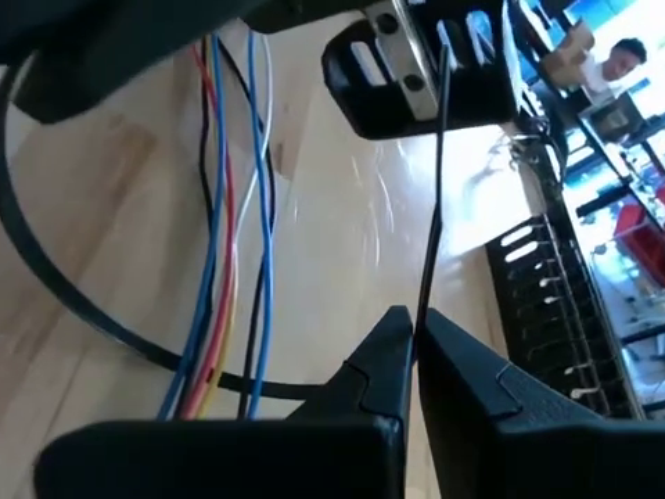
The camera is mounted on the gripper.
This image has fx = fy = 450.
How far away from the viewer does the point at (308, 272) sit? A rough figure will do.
About 19 cm.
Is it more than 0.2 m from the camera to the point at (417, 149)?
yep
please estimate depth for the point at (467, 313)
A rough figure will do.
About 26 cm from the camera.
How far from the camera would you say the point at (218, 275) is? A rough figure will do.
Close to 16 cm.
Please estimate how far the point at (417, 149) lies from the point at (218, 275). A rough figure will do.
Somewhere around 20 cm.
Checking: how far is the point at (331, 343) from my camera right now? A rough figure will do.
About 18 cm.
